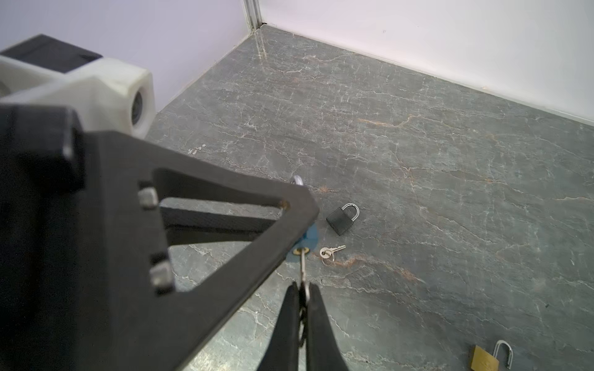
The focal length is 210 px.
Depth estimate for the point at column 480, row 337, please.
1. 11.5 cm
2. 25.0 cm

2

Say whether the brass keyhole located at column 300, row 251 is located less than 6.5 cm from the camera that shot this.
1. Yes
2. No

2

What is the depth separation between the point at column 370, row 262 and the point at column 229, row 91, the farther of the two?
1. 11.9 cm
2. 19.8 cm
3. 7.1 cm
4. 33.1 cm

2

What depth does the camera see the point at column 304, row 211 at?
1. 15.2 cm
2. 3.4 cm
3. 5.6 cm
4. 9.2 cm

4

Check whether the distance from the camera to the point at column 181, row 147 exceeds 87 cm.
1. No
2. Yes

1

is the camera less than 17 cm away from the point at column 349, row 225
1. No
2. Yes

1

